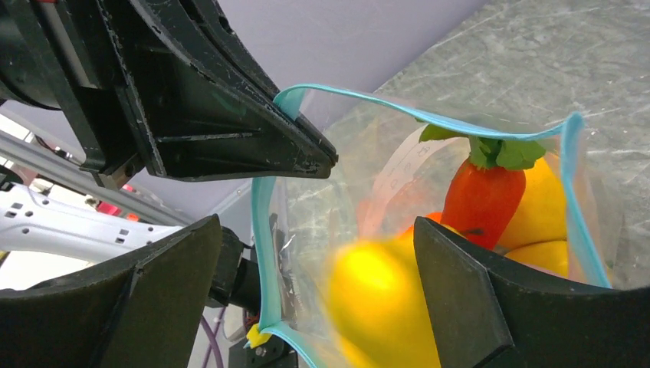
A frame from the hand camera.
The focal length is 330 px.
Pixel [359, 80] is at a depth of 591 millimeters.
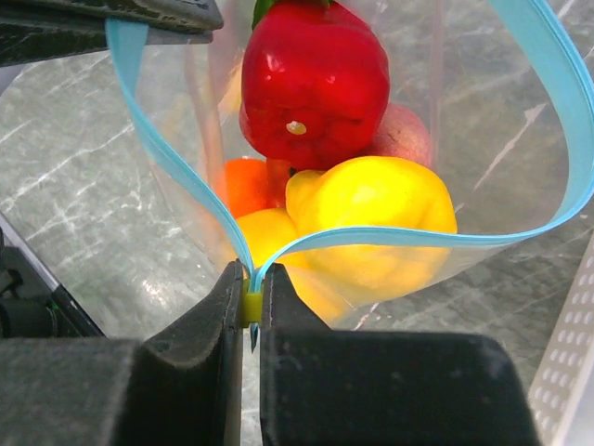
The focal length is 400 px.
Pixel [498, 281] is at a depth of 341 millimeters.
